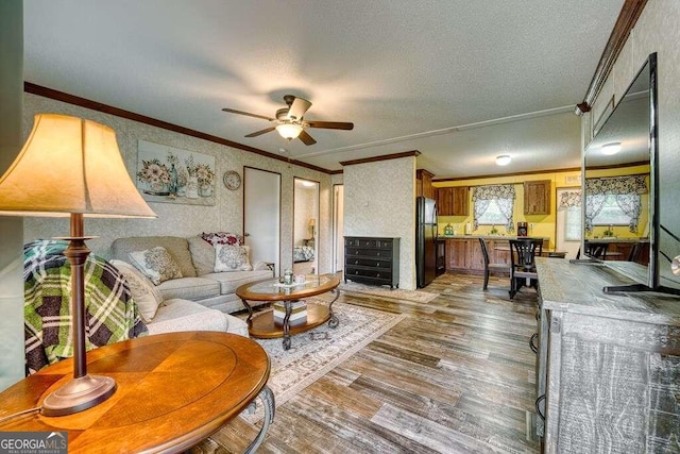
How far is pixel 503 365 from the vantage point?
2250 mm

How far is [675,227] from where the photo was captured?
98cm

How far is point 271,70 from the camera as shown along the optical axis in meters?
2.38

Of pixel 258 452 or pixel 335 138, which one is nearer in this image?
pixel 258 452

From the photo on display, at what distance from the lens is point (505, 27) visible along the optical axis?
6.12ft

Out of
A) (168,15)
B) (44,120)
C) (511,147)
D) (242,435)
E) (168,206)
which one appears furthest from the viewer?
(511,147)

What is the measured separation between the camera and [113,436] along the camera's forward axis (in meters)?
0.57

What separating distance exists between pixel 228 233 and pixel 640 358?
4388 millimetres

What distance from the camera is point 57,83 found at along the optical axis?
266 cm

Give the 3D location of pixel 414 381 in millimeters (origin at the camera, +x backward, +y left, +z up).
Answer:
(-2002, -541, -1113)

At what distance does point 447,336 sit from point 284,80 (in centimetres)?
295

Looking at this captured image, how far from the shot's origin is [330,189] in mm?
6684

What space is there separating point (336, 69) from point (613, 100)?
6.94ft

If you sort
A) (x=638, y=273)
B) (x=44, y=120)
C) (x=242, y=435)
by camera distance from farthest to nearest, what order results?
(x=242, y=435) → (x=638, y=273) → (x=44, y=120)

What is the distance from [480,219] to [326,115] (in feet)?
17.7

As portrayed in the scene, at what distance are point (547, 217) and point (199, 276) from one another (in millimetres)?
7126

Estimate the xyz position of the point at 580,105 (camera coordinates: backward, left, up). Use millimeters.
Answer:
(-2893, -2511, 1264)

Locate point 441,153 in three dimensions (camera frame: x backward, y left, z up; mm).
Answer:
(-4980, -1823, 1317)

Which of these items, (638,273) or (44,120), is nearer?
(44,120)

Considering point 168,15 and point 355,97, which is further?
point 355,97

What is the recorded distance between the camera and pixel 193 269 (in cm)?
358

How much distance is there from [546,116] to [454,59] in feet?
6.18

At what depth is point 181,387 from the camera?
751 millimetres
